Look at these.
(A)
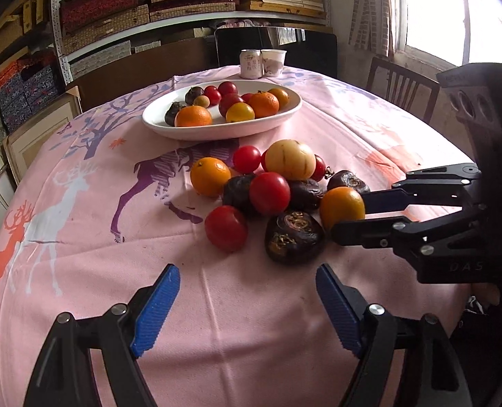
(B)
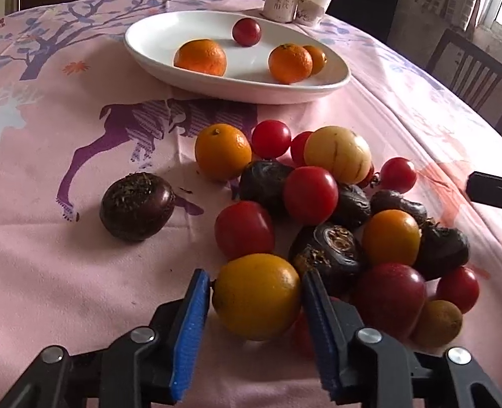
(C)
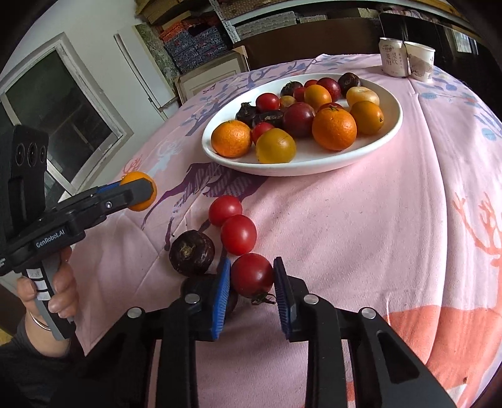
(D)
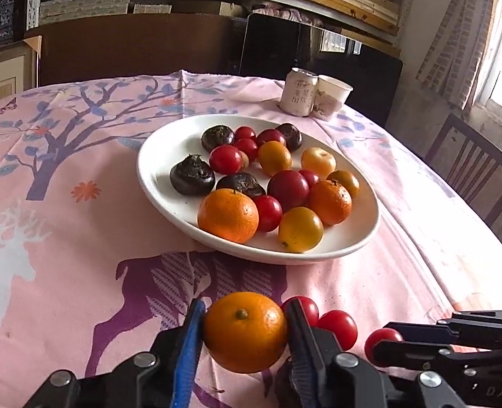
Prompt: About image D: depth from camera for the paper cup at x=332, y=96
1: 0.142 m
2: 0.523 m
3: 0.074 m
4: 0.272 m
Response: 2

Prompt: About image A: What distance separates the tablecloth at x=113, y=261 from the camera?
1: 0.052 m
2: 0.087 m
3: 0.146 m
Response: 3

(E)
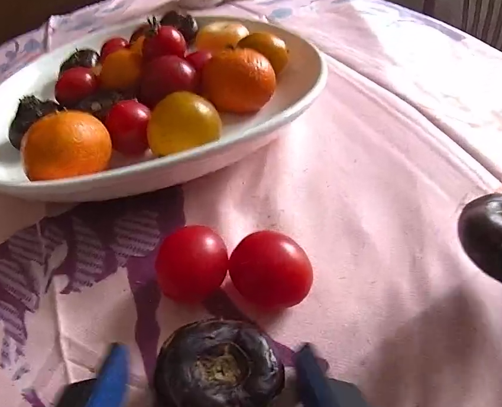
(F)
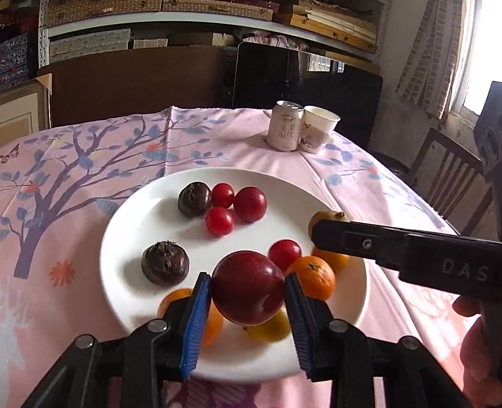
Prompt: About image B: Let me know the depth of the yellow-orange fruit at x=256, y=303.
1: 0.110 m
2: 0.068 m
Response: 1

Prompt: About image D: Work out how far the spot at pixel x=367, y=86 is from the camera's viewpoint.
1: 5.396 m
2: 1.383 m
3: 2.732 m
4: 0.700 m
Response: 2

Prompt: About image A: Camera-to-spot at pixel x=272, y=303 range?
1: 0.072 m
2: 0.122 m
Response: 2

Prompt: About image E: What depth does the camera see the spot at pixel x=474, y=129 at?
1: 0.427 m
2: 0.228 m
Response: 2

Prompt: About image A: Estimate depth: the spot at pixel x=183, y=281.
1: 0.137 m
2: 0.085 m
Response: 1

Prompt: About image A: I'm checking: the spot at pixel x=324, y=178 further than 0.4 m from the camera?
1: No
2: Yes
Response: 1

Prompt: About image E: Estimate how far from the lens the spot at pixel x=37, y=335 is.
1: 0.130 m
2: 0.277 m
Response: 1

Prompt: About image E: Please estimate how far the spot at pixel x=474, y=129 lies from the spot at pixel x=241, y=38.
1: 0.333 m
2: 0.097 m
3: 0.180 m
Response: 3

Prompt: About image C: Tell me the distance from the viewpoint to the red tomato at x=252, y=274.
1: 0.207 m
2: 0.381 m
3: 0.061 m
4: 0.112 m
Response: 4

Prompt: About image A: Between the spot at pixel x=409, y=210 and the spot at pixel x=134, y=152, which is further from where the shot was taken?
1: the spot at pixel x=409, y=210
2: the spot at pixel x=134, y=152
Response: 2

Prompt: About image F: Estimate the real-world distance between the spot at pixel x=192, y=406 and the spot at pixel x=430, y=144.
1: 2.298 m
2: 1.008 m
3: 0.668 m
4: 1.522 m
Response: 2

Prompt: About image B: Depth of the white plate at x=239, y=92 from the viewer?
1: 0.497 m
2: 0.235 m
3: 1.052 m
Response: 2

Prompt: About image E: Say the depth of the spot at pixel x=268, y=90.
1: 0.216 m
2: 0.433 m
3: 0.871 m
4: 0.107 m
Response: 1

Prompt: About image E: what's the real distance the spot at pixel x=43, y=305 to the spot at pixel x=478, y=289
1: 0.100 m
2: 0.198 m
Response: 2

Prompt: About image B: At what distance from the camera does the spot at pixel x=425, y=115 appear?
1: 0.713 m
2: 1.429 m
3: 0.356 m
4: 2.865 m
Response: 3

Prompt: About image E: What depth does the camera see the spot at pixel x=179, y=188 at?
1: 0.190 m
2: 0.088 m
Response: 1

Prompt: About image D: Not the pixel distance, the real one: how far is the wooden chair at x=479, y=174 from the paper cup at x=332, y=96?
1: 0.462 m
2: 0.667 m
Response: 2

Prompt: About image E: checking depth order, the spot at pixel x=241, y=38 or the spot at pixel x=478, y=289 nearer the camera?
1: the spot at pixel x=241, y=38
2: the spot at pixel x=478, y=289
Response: 2

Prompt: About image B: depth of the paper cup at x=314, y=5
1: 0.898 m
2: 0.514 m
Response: 2

